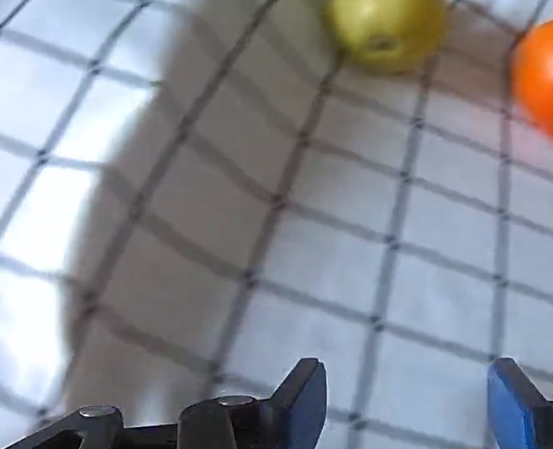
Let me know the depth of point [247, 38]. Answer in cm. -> 26.8
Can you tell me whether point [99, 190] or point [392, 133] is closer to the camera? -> point [99, 190]
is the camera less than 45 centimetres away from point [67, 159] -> Yes
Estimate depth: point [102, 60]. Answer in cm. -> 22.4
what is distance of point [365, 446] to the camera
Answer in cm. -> 19.2
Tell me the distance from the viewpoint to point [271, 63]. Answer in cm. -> 27.6
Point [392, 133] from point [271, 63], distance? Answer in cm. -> 6.5
